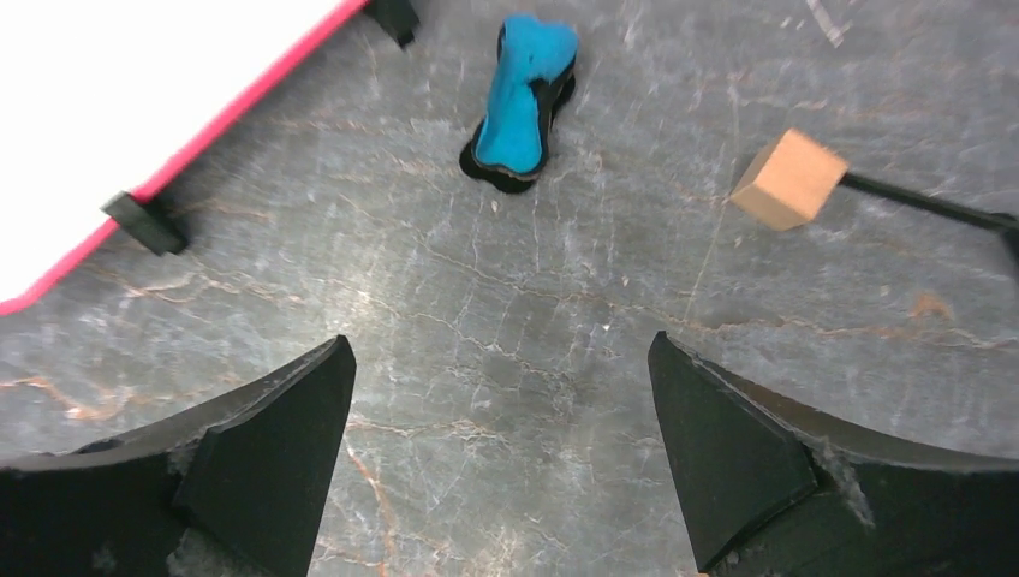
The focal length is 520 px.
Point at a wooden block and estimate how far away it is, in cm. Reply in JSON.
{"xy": [787, 178], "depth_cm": 22.0}
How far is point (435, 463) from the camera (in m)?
0.25
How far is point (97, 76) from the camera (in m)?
0.23
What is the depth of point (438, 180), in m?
0.26
